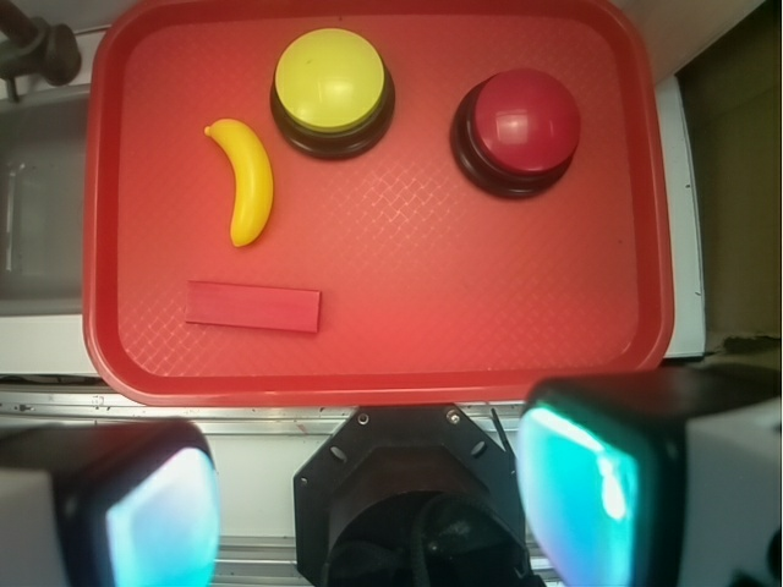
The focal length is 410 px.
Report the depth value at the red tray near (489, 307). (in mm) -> 287 mm or so.
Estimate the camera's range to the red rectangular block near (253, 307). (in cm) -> Close to 27.6 cm.
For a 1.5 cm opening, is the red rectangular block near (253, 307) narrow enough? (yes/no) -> no
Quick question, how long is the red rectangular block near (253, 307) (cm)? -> It comes to about 9.2 cm.
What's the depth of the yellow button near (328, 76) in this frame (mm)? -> 251 mm from the camera.
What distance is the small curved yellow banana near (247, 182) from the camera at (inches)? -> I'd estimate 10.6 in.
